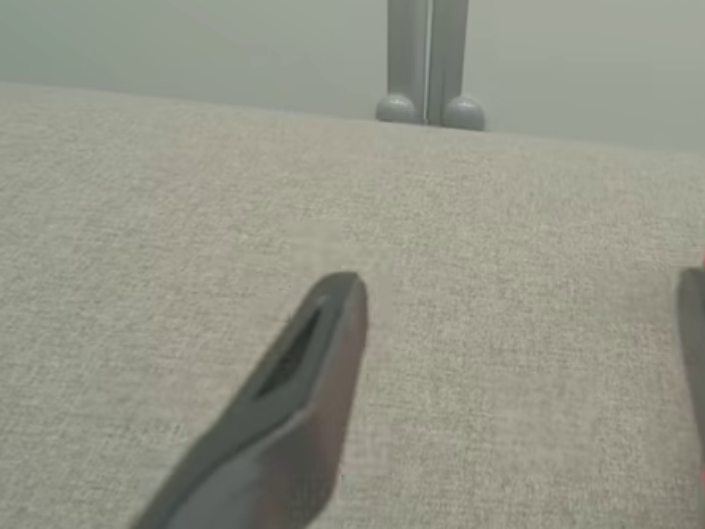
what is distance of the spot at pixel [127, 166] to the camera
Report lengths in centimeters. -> around 39.2 cm
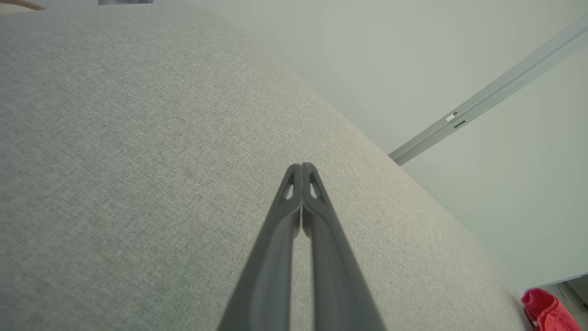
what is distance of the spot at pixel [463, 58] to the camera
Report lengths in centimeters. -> around 59.9 cm
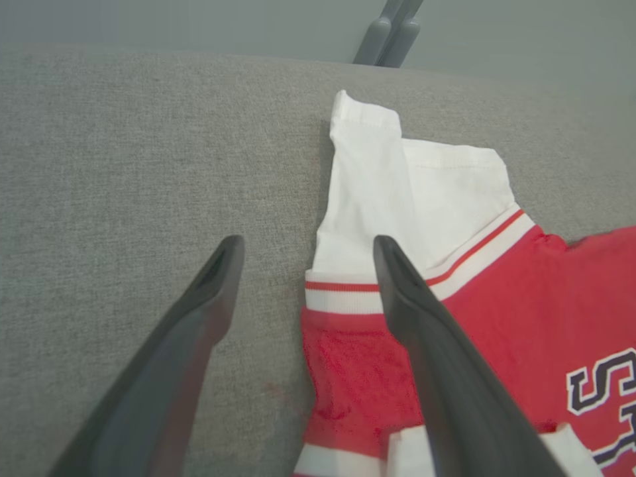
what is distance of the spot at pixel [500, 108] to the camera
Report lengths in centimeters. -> around 29.5 cm
